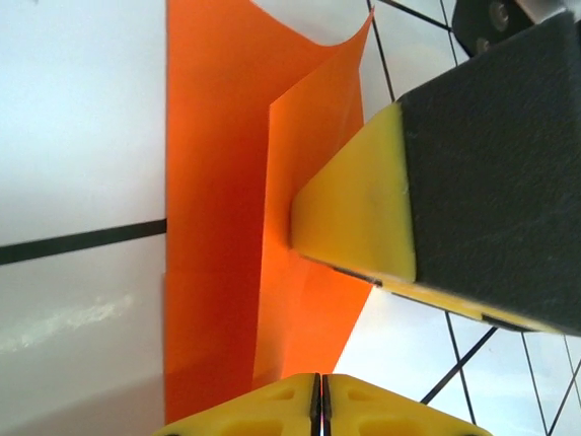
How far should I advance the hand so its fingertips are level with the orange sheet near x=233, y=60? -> The orange sheet near x=233, y=60: 7.7 centimeters.
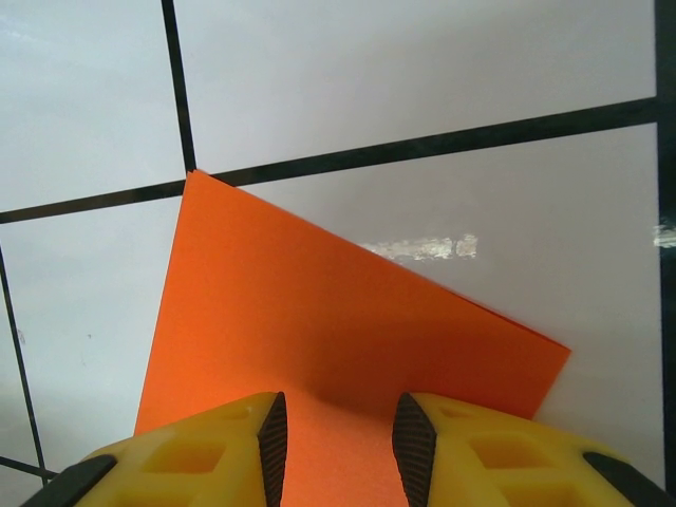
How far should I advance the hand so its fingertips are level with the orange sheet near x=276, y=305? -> The orange sheet near x=276, y=305: 1.9 centimeters.
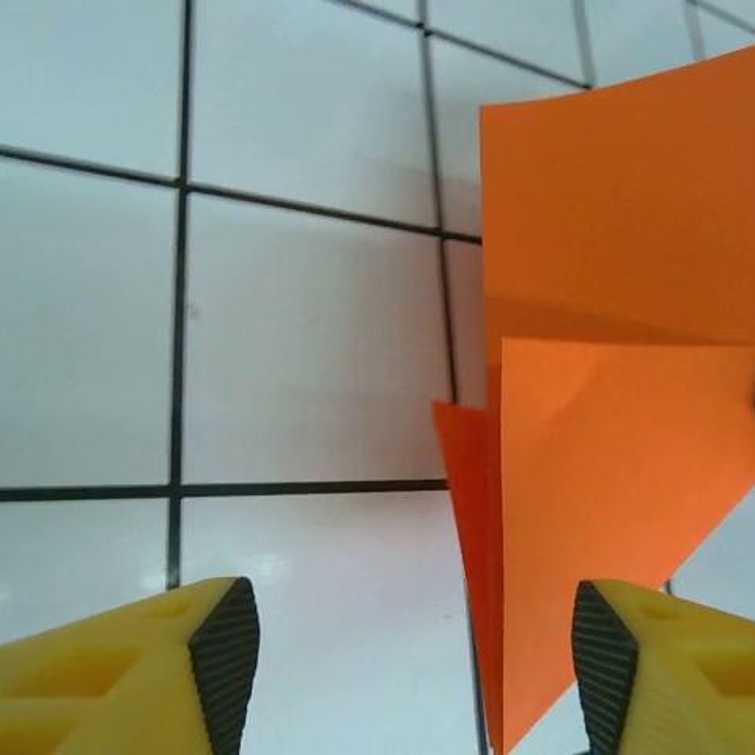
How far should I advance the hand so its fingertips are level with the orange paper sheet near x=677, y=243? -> The orange paper sheet near x=677, y=243: 9.6 centimeters.
